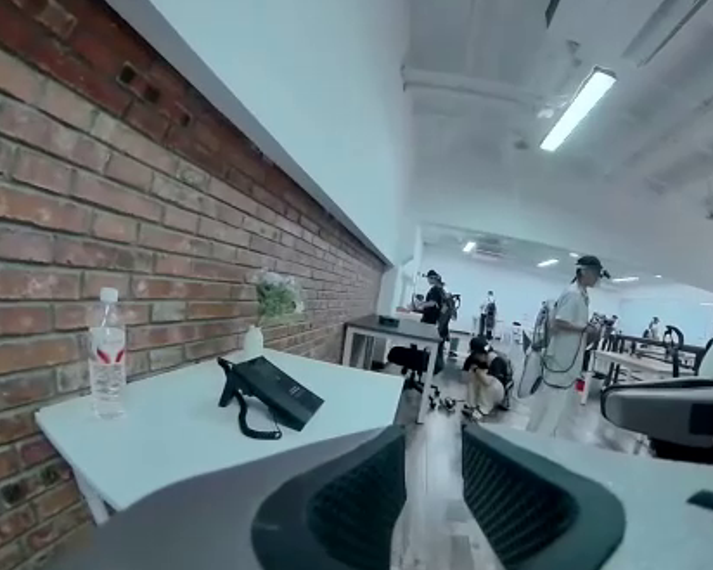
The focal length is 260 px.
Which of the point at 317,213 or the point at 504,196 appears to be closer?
the point at 317,213

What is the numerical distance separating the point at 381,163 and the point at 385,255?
101.2 cm

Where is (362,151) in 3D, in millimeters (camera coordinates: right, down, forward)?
(7, -768, 1462)

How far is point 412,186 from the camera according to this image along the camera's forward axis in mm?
3410

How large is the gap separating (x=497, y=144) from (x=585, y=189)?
59.12 inches

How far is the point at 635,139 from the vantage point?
5.475 ft

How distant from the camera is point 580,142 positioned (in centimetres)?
219.8

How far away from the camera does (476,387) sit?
7.364ft

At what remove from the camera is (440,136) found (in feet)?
9.757

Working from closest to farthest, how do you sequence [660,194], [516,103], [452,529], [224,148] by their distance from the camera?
1. [224,148]
2. [452,529]
3. [516,103]
4. [660,194]

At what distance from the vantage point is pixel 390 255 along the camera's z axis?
2988 mm

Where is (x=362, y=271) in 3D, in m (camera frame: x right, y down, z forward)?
(0.055, -0.133, 2.553)

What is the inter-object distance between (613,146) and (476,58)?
6.797 ft

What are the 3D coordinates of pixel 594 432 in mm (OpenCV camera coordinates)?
(2582, 1712, 1899)

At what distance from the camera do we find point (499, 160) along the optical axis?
9.906 ft

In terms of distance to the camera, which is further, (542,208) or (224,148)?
(542,208)

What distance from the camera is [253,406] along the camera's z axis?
0.573m

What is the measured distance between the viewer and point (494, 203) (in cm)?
309.7

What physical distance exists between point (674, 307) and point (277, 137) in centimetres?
554.1

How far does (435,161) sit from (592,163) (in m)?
2.208

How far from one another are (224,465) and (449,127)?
3.441 metres

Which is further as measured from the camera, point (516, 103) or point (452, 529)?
point (516, 103)

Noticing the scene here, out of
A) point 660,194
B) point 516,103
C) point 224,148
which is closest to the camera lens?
point 224,148
